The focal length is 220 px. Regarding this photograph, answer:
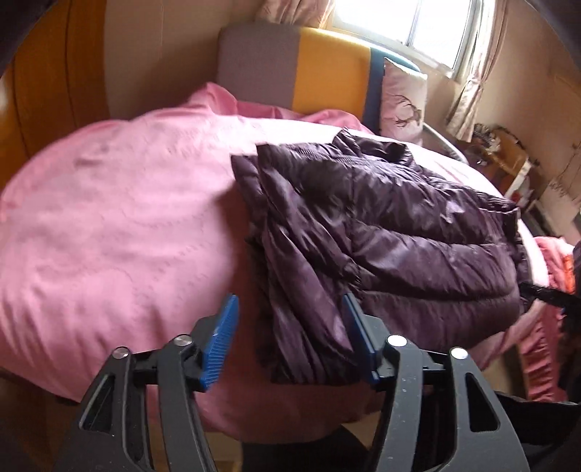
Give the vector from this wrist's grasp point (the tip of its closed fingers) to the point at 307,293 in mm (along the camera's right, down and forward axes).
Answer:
(12, -1, 16)

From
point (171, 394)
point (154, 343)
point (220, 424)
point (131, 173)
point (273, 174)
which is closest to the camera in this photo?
point (171, 394)

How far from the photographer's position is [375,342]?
0.245 feet

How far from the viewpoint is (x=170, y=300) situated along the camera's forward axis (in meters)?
0.165

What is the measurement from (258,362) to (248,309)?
0.147 ft

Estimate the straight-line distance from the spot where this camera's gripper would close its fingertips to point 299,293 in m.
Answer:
0.018

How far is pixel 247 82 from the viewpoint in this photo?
809 millimetres

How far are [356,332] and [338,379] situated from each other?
66 millimetres

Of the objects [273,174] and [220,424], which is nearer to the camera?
[220,424]

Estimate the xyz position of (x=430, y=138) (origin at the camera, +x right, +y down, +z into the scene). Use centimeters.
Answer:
(82.4, -61.0, 102.4)

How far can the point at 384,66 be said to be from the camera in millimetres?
809

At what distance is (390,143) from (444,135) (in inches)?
65.10

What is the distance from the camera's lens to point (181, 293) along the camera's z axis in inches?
6.75

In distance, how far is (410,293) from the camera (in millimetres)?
162

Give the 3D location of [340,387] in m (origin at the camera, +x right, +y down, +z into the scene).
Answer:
(0.038, 0.110, 0.141)

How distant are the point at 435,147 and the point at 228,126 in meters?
1.217

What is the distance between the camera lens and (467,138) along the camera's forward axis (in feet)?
3.957

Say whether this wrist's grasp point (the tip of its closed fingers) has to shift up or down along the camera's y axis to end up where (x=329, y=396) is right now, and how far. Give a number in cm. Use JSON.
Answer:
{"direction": "down", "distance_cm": 7.9}

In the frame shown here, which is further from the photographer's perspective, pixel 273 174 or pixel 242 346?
pixel 273 174

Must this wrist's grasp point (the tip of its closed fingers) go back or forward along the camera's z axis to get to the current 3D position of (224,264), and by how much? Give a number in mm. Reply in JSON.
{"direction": "forward", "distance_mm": 68}

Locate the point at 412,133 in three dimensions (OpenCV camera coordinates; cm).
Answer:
(66.2, -58.9, 97.1)

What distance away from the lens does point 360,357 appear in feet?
0.255

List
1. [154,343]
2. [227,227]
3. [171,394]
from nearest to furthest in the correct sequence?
[171,394]
[154,343]
[227,227]

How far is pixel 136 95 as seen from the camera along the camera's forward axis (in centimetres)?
87.9

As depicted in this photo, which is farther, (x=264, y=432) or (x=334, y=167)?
(x=334, y=167)

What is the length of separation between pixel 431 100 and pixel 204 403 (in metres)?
1.967

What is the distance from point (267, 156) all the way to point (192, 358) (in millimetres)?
181
